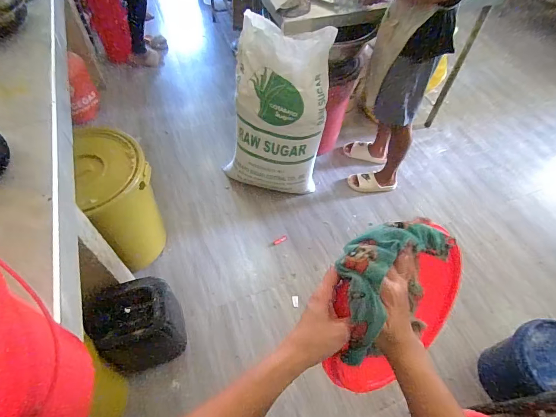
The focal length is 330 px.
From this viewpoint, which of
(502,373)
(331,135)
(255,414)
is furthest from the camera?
(331,135)

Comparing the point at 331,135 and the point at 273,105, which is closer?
the point at 273,105

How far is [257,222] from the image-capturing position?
1732mm

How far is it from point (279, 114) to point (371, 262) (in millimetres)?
1122

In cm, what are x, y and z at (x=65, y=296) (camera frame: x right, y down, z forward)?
(-41.8, 17.2, 64.2)

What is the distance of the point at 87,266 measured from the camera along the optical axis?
97.3cm

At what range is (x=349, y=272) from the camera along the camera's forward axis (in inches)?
15.82

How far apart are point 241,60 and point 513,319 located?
163.4cm

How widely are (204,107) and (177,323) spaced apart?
156.6 cm

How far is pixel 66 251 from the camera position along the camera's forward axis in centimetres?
70.9

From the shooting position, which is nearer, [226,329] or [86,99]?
[226,329]

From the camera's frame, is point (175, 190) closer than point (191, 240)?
No

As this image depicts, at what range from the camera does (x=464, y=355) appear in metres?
1.38

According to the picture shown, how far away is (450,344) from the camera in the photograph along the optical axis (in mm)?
1382

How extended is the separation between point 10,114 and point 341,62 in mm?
1388

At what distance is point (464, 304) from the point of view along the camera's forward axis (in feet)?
4.71

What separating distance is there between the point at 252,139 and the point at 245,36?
0.45 meters

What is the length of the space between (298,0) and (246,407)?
1.53 metres

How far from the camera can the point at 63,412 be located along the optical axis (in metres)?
0.43

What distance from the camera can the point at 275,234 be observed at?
1689 millimetres

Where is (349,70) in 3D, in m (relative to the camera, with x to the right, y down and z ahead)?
(0.360, -0.703, 1.684)

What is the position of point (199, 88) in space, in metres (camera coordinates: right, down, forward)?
(-0.590, -0.894, 2.445)

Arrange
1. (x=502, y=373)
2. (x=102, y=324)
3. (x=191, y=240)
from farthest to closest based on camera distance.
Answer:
(x=191, y=240) → (x=502, y=373) → (x=102, y=324)
